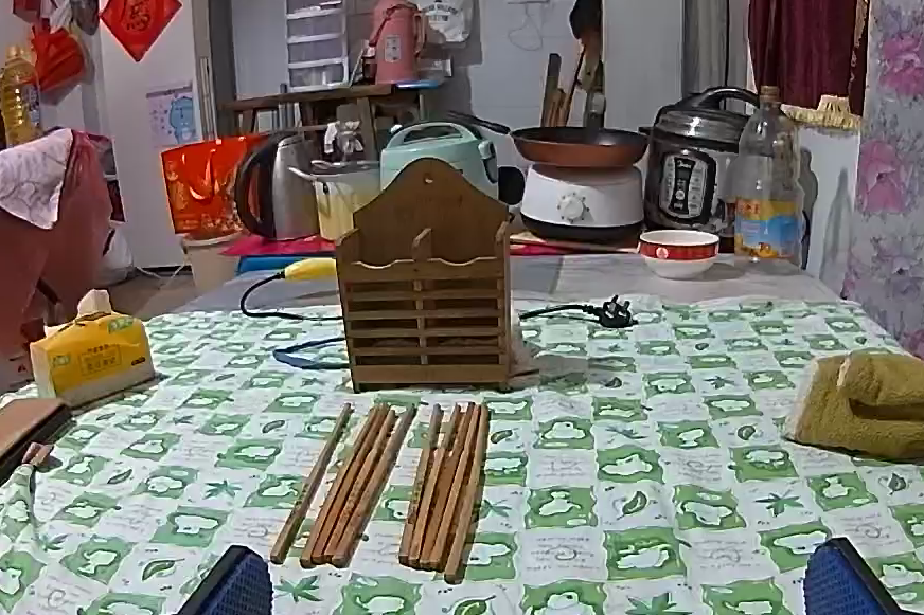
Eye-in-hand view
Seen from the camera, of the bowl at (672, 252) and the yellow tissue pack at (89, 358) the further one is the bowl.
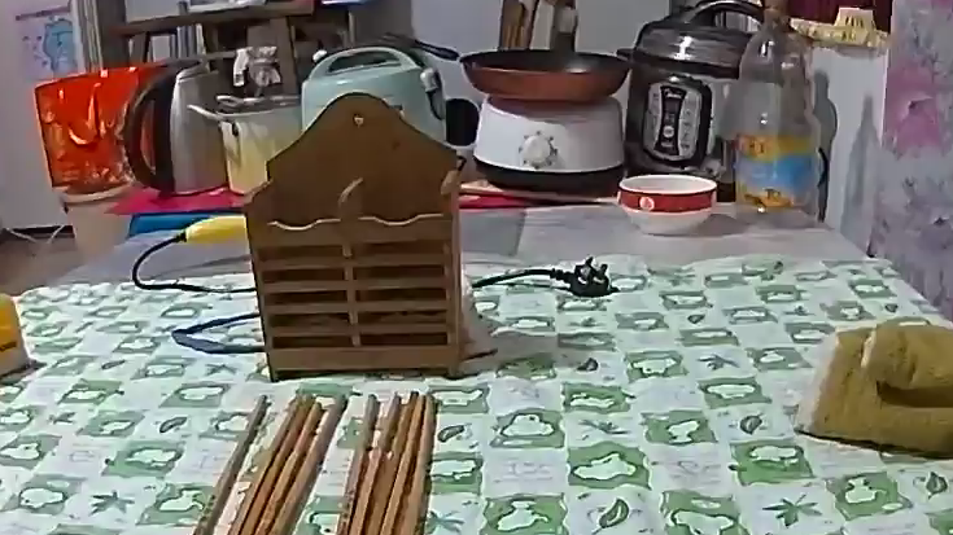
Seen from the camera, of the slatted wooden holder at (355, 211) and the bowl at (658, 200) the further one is the bowl.
